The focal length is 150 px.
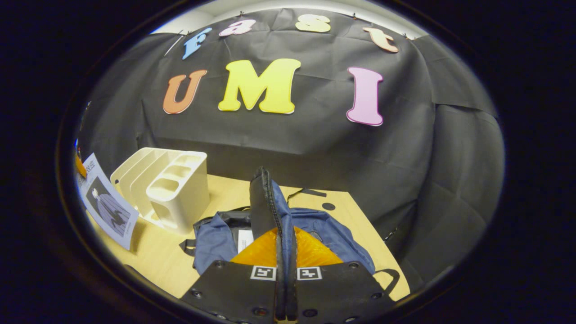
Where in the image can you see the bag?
(314, 224)

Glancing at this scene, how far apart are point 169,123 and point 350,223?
1025 mm

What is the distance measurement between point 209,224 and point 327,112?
0.597 metres

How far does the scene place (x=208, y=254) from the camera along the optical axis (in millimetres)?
245

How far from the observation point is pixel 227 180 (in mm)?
663

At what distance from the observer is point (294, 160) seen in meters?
0.623

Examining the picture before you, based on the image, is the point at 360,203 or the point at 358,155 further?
the point at 360,203

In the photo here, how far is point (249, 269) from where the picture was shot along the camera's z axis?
0.065 m

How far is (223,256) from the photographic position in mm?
252

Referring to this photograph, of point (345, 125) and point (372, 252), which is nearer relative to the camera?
point (372, 252)

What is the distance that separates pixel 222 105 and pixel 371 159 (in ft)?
2.369

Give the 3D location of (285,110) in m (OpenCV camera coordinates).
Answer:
(0.000, -0.302, 0.547)

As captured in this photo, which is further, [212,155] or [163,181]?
[212,155]

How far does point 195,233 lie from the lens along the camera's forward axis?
300 mm

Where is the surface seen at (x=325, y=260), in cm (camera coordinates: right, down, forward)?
(2.6, 6.3, 7.9)

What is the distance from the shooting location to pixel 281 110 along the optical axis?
1.801 ft

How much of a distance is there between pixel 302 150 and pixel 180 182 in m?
0.470

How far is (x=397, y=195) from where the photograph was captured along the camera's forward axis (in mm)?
590
